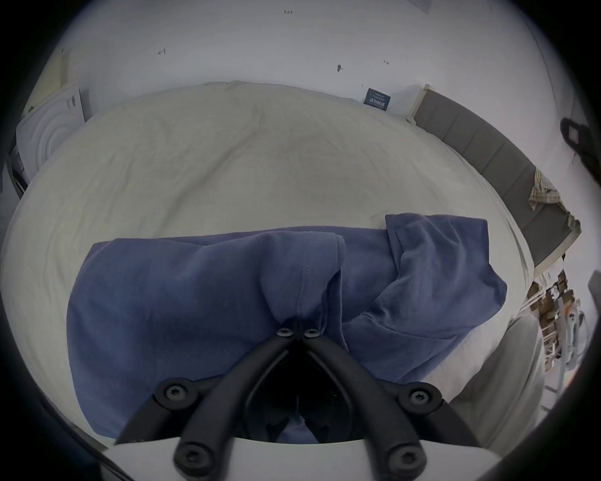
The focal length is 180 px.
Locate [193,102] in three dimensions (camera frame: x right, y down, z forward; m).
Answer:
(-0.283, -0.365, 0.317)

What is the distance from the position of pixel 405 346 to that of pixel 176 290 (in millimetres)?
156

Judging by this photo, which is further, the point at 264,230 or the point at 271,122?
the point at 271,122

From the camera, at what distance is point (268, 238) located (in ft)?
0.354

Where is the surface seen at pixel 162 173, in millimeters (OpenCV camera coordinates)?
(-162, -79, 157)

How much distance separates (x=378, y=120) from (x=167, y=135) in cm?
65.3

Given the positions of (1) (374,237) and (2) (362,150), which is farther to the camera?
(2) (362,150)

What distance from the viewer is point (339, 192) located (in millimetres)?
202

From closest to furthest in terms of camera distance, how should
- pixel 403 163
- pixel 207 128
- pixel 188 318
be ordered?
pixel 188 318 < pixel 207 128 < pixel 403 163

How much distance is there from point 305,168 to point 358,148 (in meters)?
0.154

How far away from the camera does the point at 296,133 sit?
26.8 cm

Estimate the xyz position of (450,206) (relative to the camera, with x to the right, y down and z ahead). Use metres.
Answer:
(0.311, -0.074, 0.280)

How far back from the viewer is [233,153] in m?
0.199

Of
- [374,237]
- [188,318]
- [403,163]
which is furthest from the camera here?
[403,163]

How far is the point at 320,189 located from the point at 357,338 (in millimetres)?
154

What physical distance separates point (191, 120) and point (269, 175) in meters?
0.238

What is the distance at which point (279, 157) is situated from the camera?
21.3 cm

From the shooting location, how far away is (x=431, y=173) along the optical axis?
341mm

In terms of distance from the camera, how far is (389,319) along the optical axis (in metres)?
0.110

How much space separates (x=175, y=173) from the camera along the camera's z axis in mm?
161

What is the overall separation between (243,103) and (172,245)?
1.370 ft

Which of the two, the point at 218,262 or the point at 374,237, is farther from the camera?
the point at 374,237

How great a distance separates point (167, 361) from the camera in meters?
0.073
